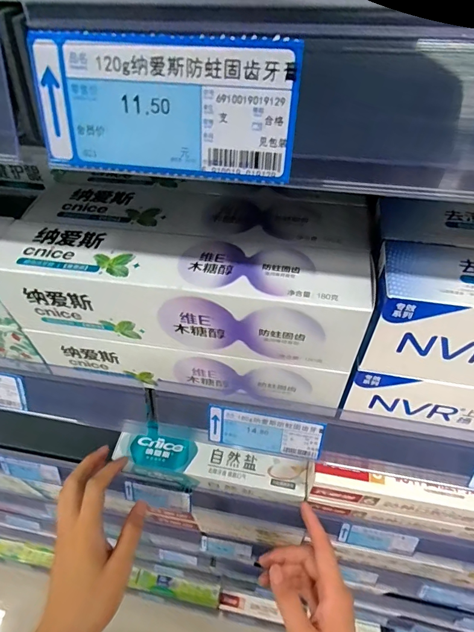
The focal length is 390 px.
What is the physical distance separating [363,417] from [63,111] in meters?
0.238

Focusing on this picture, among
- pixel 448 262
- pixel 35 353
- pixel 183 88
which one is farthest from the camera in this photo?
pixel 35 353

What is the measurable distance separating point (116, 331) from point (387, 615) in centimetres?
108.9

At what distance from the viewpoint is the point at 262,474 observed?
413 mm

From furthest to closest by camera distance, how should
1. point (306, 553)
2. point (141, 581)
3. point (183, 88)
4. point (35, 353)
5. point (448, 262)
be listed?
1. point (141, 581)
2. point (306, 553)
3. point (35, 353)
4. point (448, 262)
5. point (183, 88)

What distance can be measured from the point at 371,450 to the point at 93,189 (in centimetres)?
26.5

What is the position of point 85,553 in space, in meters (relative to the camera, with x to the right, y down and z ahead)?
(-0.139, 0.218, 0.357)

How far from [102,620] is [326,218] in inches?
15.34

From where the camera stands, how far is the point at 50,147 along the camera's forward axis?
0.435ft

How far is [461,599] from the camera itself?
599 millimetres

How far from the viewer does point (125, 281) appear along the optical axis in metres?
0.201

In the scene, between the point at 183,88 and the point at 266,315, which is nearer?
the point at 183,88

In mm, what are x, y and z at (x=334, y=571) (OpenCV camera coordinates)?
(92, 241, 366)

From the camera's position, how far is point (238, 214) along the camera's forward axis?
0.770 feet

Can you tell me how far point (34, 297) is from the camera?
0.732 ft

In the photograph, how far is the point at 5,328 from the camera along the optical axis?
25.8cm

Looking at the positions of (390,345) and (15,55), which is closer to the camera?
(15,55)

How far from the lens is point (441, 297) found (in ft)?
0.569

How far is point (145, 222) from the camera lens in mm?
233

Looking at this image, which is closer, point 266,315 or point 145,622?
point 266,315

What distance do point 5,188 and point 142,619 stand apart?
1.382 meters

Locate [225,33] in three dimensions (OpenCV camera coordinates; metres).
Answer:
(-0.003, -0.080, 0.109)

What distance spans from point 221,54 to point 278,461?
391mm
